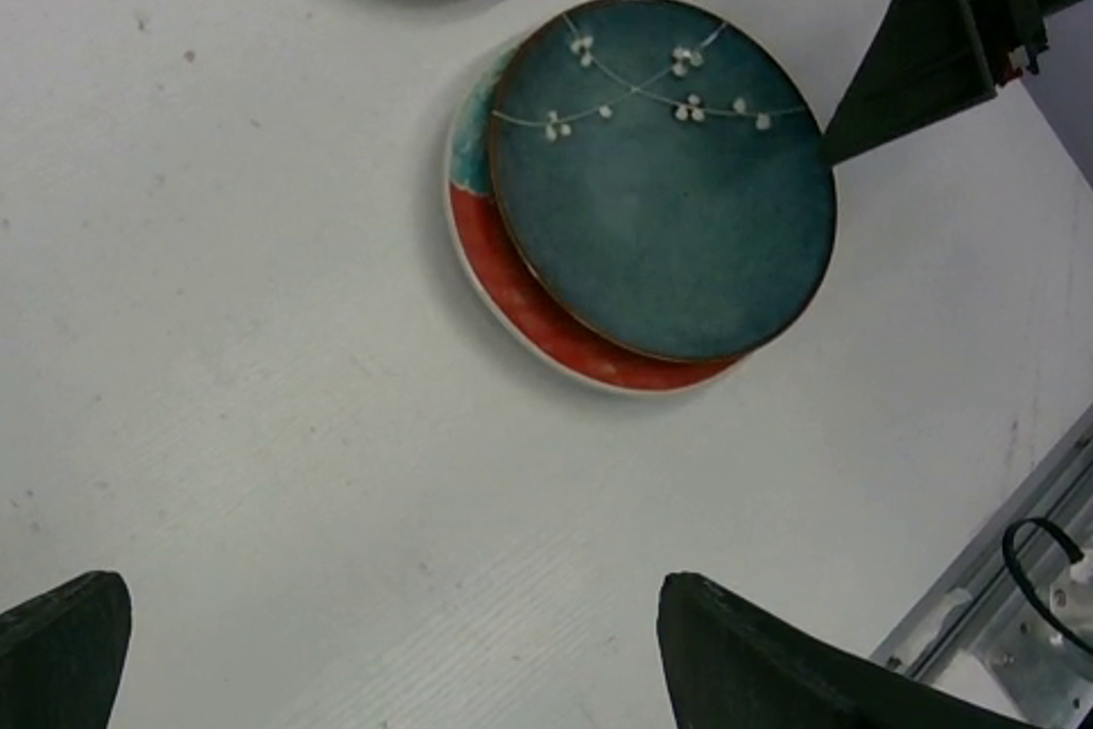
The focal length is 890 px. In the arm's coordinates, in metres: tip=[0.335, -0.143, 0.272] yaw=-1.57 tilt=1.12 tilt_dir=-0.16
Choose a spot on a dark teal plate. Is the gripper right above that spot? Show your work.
Dark teal plate: pixel (682, 234)
Where the gripper would land: (228, 646)
Error right in the picture ≈ 0.236 m
Error up in the picture ≈ 0.227 m
Picture right, in the arm's axes = (cos(yaw), sin(yaw)) = (cos(-1.57), sin(-1.57)) = (0.001, -1.000)
Picture up, in the arm's axes = (-sin(yaw), cos(yaw)) = (1.000, 0.001)
Move = error right * picture right + error up * picture up = 0.236 * (0.001, -1.000) + 0.227 * (1.000, 0.001) = (0.227, -0.236) m
Target = tip + move = (0.335, -0.143) + (0.227, -0.236) = (0.562, -0.379) m
Distance to move = sqrt(0.227^2 + (-0.236)^2) = 0.327 m
Lined up (within 0.02 m)? 0.327 >= 0.02, so no
